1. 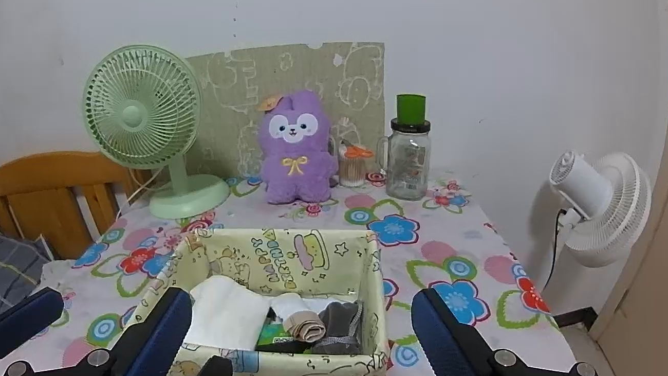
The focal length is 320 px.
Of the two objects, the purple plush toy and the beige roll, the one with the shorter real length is the beige roll.
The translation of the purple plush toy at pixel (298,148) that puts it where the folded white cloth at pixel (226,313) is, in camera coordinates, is 6.4 centimetres left, 20.0 centimetres down and 27.8 centimetres back.
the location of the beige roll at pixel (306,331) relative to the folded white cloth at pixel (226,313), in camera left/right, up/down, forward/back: 7.3 centimetres right, 0.3 centimetres down and 3.1 centimetres back
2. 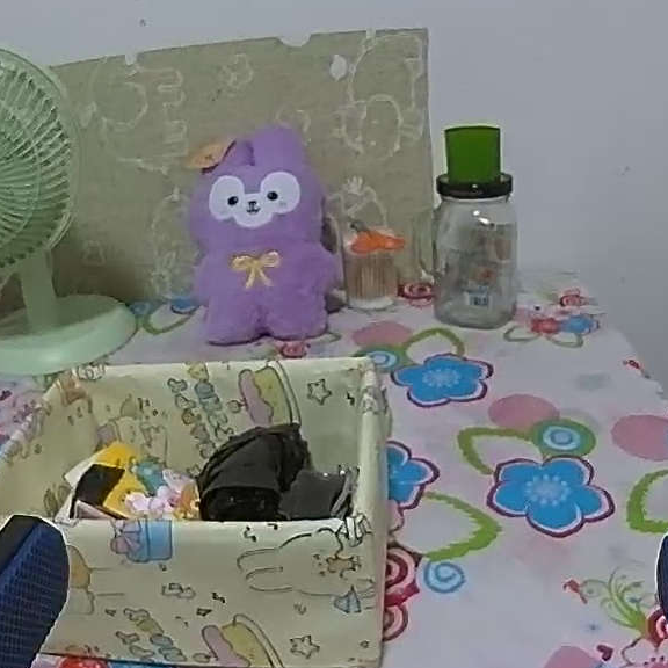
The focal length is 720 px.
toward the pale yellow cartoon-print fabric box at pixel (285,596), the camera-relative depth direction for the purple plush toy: closer
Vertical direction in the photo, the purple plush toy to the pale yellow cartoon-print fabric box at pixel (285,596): down.
